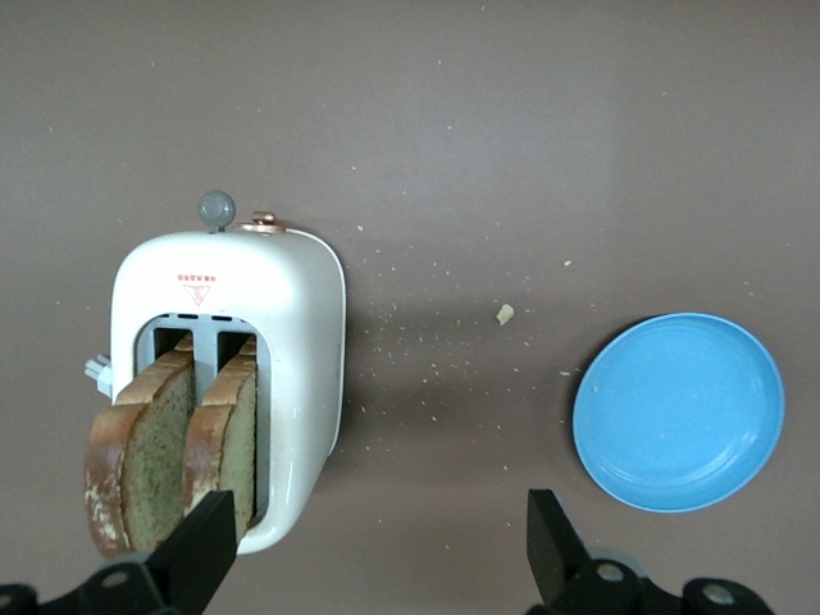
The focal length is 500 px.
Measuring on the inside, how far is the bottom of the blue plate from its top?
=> ~1.7 centimeters
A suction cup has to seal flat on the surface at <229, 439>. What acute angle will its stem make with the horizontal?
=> ~4 degrees
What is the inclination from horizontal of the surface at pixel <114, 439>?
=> ~36 degrees
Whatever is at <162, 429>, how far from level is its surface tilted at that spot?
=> ~89 degrees
